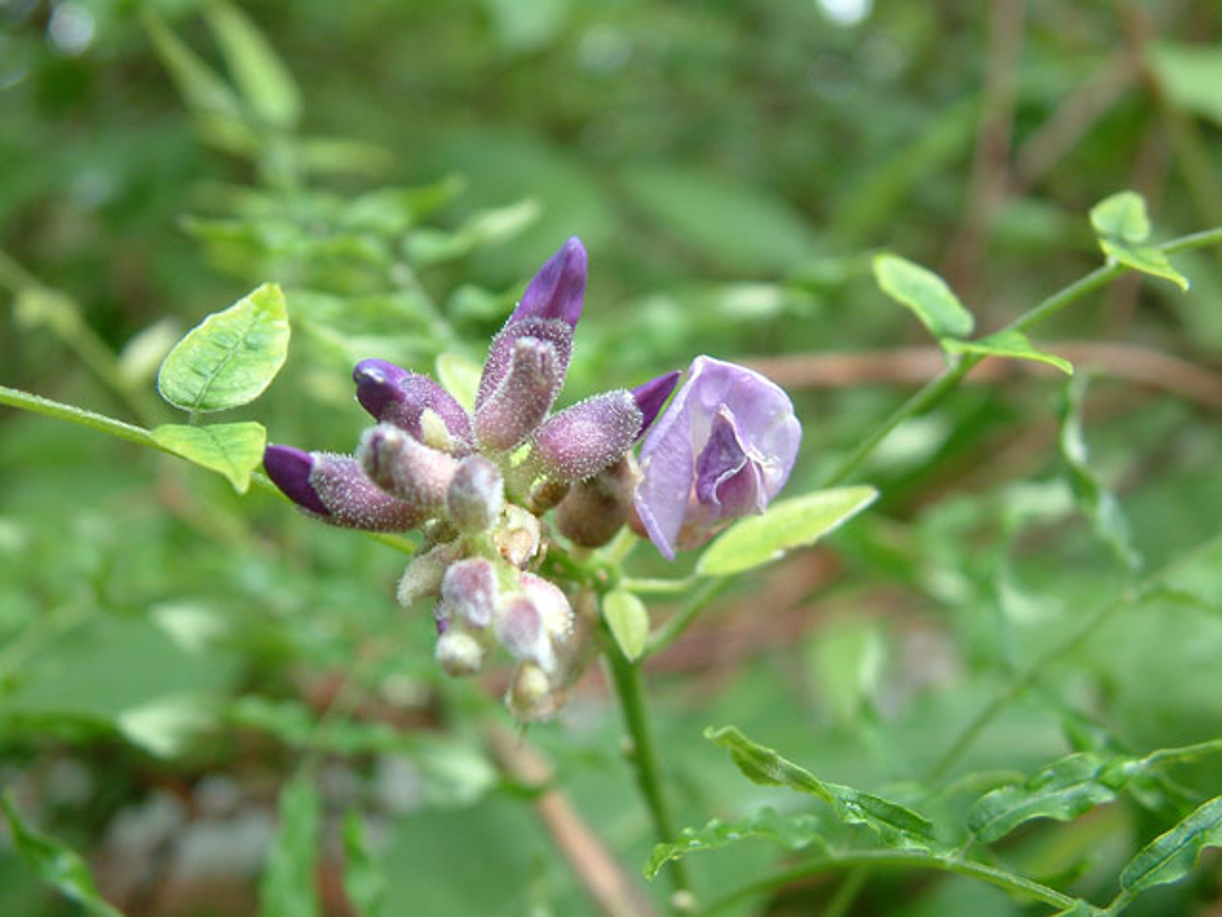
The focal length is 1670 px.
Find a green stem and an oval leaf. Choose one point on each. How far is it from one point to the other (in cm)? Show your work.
Green stem: pixel (644, 749), depth ≈ 21.0 cm
Oval leaf: pixel (783, 530), depth ≈ 19.4 cm
Offset across the image ≈ 3.3 cm
Depth offset = 21.0 − 19.4 = 1.6 cm
Distance = √(offset across the image² + depth offset²) = √(3.3² + 1.6²) = 3.7 cm
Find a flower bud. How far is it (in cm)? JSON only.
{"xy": [337, 490], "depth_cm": 18.0}
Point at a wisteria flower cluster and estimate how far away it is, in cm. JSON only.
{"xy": [539, 476], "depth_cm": 18.9}
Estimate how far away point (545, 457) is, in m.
0.19
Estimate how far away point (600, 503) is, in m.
0.19
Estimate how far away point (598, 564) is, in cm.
19.9
